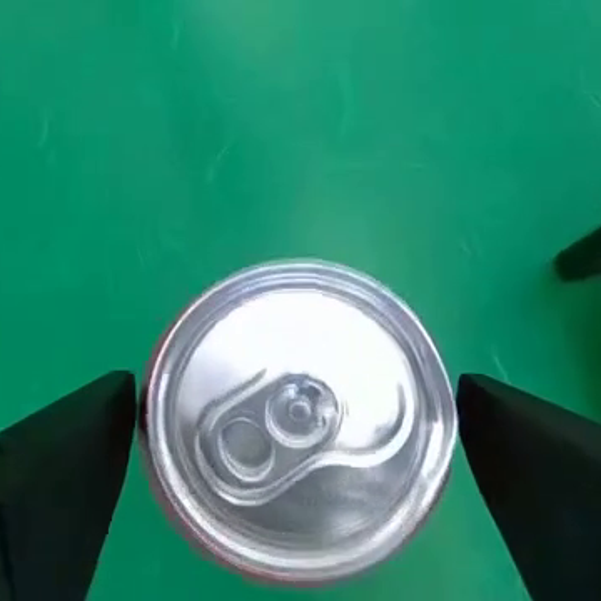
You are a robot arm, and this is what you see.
Need depth of the silver can at (x=299, y=416) from the camera. (in centimetres) Write numbers in words.
ten centimetres
